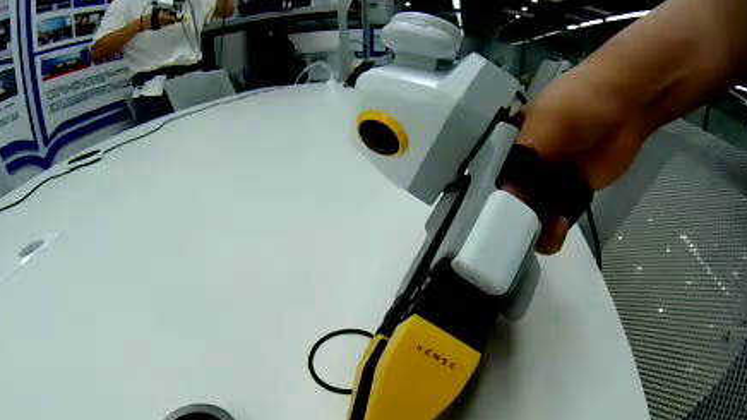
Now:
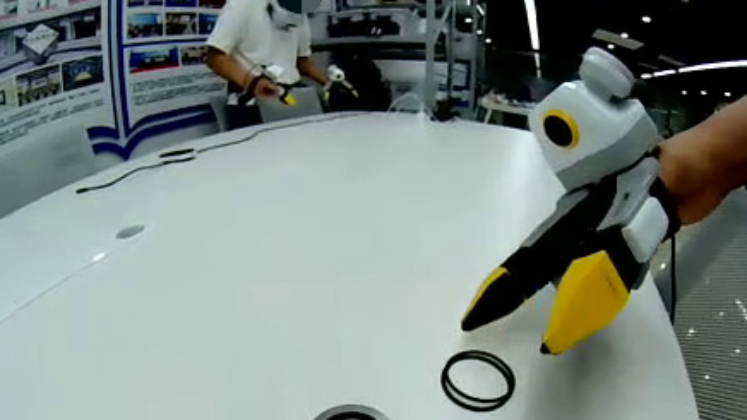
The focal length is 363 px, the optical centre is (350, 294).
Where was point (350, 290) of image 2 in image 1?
[222, 275]
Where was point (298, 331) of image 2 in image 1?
[166, 327]
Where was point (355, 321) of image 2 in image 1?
[223, 308]
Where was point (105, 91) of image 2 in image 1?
[20, 104]
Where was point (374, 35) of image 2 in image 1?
[285, 9]
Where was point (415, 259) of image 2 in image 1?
[296, 231]
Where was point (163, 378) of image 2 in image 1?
[47, 394]
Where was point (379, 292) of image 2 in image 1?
[252, 272]
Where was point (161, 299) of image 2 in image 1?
[50, 313]
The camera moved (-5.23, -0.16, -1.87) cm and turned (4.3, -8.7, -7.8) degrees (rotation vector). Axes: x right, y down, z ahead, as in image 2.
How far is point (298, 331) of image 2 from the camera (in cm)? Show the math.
Match in image 1: (166, 327)
Lens distortion: too large to triangulate
Estimated depth ≈ 24.1 cm
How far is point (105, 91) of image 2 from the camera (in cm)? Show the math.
Match in image 1: (20, 104)
Lens distortion: too large to triangulate
Estimated depth ≈ 149.2 cm
